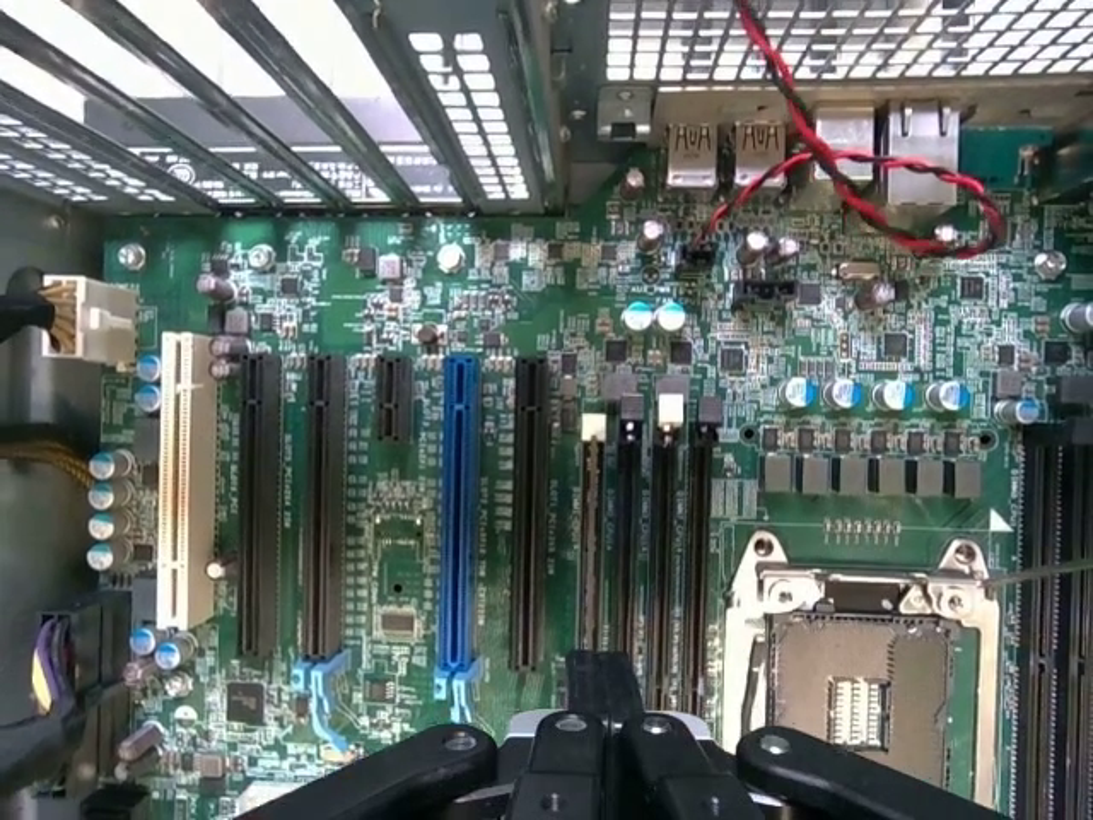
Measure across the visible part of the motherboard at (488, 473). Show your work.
True span ≈ 27.0 cm
Opposite edges: (101, 476), (1023, 470)
Span in pixels = √((1023 − 101)² + (476 − 470)²) = 922 px
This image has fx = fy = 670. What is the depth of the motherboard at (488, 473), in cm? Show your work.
Depth = focal length × true span / span in pixels = 670 × 27.0 / 922 = 19.6 cm
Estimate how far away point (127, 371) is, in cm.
20.7
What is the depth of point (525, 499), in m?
0.190
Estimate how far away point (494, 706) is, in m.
0.201
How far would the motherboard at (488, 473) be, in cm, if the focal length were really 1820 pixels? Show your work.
Depth = focal length × true span / span in pixels = 1820 × 27.0 / 922 = 53.3 cm
